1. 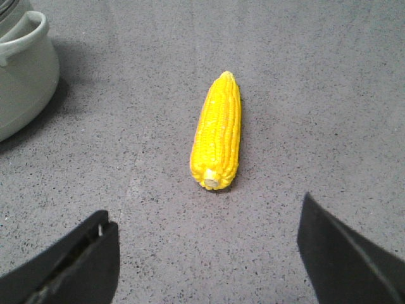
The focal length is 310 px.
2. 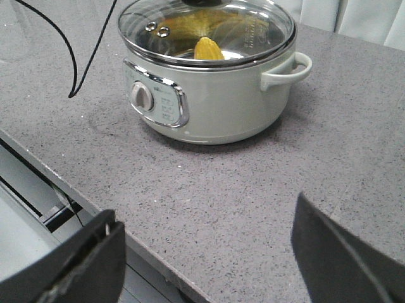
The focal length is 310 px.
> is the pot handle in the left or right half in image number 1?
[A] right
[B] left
B
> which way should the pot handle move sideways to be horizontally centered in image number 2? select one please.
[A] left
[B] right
A
